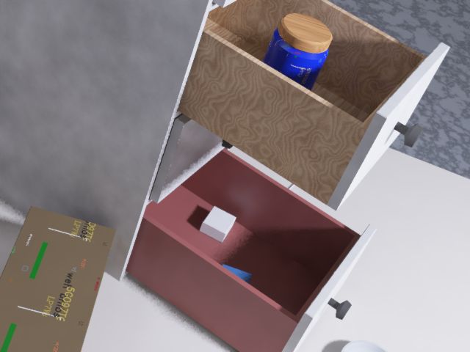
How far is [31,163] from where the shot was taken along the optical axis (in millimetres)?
1009

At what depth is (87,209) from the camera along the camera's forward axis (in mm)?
993

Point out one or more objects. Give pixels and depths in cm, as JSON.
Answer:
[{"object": "block", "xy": [217, 224], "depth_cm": 112.1}]

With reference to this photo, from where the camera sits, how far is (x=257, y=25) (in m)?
0.991

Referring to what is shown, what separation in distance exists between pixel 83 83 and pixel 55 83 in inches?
1.77

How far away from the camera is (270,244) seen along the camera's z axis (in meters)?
1.154

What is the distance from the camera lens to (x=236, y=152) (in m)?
1.313

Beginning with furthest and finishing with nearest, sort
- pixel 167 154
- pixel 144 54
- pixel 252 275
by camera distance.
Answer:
pixel 252 275, pixel 167 154, pixel 144 54

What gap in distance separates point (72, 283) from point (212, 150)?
25.8 centimetres

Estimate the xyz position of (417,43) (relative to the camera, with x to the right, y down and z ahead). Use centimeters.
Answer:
(93.8, -68.1, 394.0)

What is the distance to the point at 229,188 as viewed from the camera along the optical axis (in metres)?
1.144

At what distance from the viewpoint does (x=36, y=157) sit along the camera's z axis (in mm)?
997

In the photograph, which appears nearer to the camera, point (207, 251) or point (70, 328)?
point (70, 328)

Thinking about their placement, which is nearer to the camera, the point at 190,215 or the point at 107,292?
the point at 107,292

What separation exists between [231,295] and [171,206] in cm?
24.0

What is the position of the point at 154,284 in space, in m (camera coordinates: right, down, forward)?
(-0.107, 0.145, 1.018)

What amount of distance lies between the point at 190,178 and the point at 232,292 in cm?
27.3

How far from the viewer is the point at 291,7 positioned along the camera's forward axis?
3.130ft
